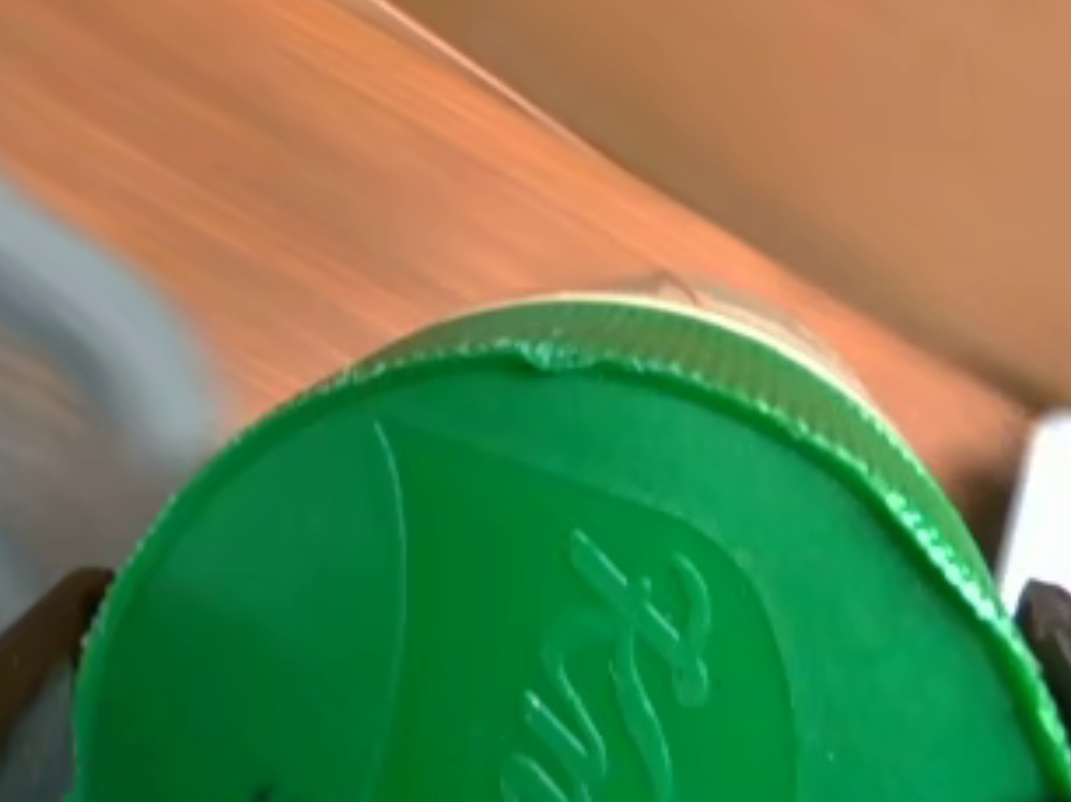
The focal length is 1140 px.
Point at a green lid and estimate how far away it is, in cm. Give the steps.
Pixel: (554, 614)
Opposite edges: (117, 586), (992, 586)
Size in pixels = 992 − 117 = 875 px
Actual size ≈ 5.8 cm
Distance from the camera = focal length × actual size ÷ size in pixels = 1140 × 5.8 ÷ 875 = 7.6 cm
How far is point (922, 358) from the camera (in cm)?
67.3
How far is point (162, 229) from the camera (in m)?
0.591
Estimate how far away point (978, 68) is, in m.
0.537
